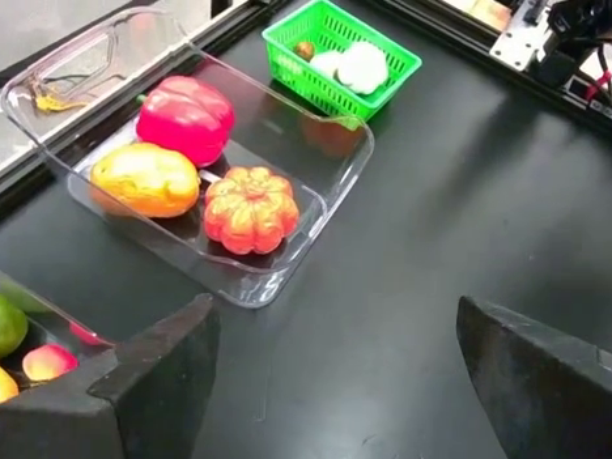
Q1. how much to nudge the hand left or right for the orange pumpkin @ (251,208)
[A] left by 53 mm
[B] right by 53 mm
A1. A

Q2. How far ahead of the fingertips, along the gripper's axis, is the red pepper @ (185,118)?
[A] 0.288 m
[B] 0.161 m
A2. A

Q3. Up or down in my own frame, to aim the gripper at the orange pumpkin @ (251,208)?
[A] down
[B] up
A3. A

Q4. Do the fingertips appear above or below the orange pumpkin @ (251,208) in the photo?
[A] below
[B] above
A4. A

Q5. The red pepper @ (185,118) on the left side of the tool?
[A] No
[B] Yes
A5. B

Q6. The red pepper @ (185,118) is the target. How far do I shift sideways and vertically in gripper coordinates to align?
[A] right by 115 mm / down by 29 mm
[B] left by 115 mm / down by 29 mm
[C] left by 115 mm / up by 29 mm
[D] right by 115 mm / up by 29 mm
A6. C

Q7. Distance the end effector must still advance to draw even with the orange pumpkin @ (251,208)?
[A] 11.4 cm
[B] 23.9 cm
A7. B

